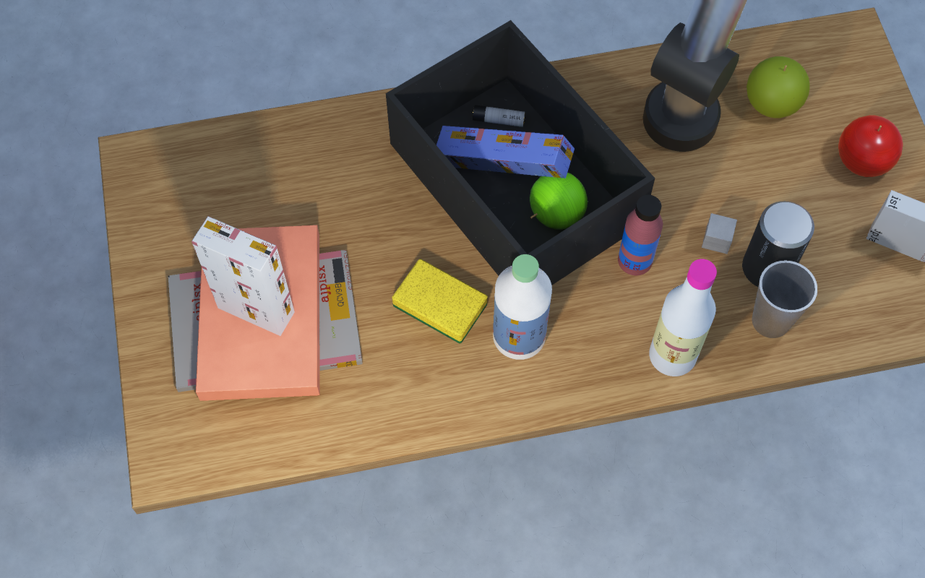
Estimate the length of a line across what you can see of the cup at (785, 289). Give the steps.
True span ≈ 9.8 cm
Edges: (754, 325), (805, 267)
Span in the image = √((805 − 754)² + (325 − 267)²) = 77 px
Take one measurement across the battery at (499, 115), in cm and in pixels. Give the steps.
True span ≈ 7.0 cm
Edges: (473, 112), (524, 119)
Span in the image = √((524 − 473)² + (119 − 112)²) = 51 px
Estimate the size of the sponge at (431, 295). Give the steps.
True span ≈ 10.7 cm
Edges: (403, 280), (475, 320)
Span in the image = √((475 − 403)² + (320 − 280)²) = 82 px
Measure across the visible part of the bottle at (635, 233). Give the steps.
True span ≈ 4.4 cm
Edges: (623, 230), (658, 239)
Span in the image = √((658 − 623)² + (239 − 230)²) = 36 px
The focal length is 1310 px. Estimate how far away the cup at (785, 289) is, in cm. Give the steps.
Distance = focal length × true span ÷ span in the image = 1310 × 9.8 ÷ 77 = 166.7 cm
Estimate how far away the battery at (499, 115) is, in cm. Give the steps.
Distance = focal length × true span ÷ span in the image = 1310 × 7.0 ÷ 51 = 179.8 cm
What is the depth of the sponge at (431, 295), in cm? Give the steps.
Distance = focal length × true span ÷ span in the image = 1310 × 10.7 ÷ 82 = 170.9 cm
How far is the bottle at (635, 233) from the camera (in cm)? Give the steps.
Distance = focal length × true span ÷ span in the image = 1310 × 4.4 ÷ 36 = 160.1 cm
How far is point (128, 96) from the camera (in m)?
2.710
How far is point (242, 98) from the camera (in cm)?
270.7
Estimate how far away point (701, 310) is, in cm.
148.6
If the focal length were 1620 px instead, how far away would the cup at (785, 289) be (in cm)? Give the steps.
Distance = focal length × true span ÷ span in the image = 1620 × 9.8 ÷ 77 = 206.2 cm
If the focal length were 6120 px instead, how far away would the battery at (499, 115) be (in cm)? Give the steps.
Distance = focal length × true span ÷ span in the image = 6120 × 7.0 ÷ 51 = 840.0 cm
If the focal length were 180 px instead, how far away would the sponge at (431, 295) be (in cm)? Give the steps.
Distance = focal length × true span ÷ span in the image = 180 × 10.7 ÷ 82 = 23.5 cm
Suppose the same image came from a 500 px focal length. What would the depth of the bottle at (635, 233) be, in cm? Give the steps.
Distance = focal length × true span ÷ span in the image = 500 × 4.4 ÷ 36 = 61.1 cm
